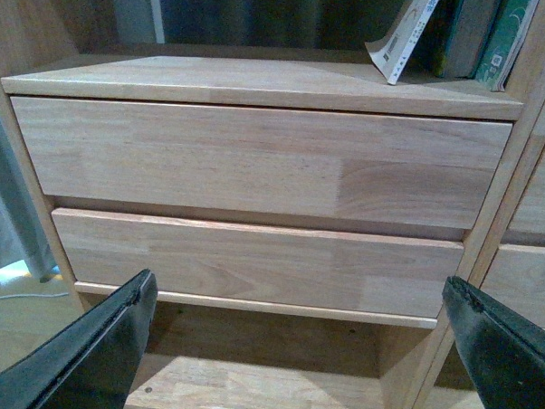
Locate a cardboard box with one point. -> I can't tell, because I don't see any cardboard box.
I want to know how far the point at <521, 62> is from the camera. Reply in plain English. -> Around 0.361 m.
